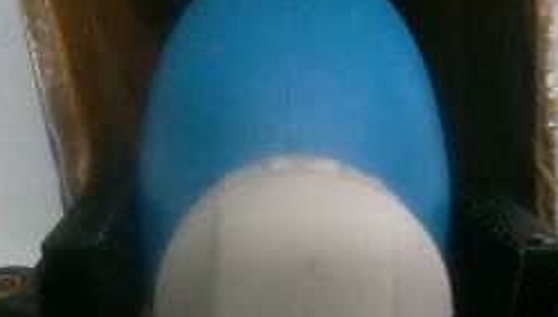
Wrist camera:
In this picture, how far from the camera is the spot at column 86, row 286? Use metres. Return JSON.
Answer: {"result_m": 0.069}
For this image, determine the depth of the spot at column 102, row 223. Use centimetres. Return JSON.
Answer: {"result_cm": 7.2}
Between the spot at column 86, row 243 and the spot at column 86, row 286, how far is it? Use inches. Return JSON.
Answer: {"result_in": 0.3}
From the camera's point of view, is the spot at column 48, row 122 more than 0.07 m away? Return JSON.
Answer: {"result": true}
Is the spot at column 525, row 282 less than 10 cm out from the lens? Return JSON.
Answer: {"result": true}
